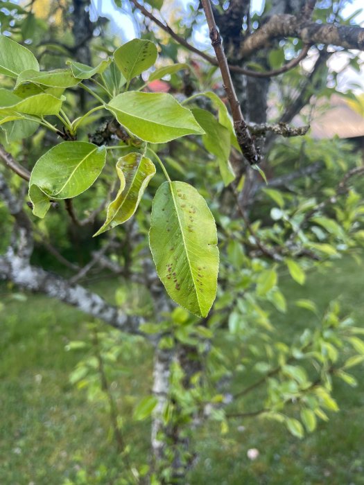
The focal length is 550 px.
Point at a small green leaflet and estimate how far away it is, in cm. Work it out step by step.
Position in the image: (185, 247)
Endpoints: (172, 181), (199, 316)
Size in the image = √((199 − 172)² + (316 − 181)²) = 138 px
Physical size ≈ 6.5 cm
Depth = focal length × physical size ÷ size in the image = 550 × 6.5 ÷ 138 = 25.9 cm
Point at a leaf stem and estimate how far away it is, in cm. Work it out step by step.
Position in the image: (160, 163)
Endpoints: (150, 148), (171, 181)
Size in the image = √((171 − 150)² + (181 − 148)²) = 39 px
Physical size ≈ 2.0 cm
Depth = focal length × physical size ÷ size in the image = 550 × 2.0 ÷ 39 = 28.2 cm
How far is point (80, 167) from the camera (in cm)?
26.6
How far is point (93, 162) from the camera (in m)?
0.267
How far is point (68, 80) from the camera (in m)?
0.258
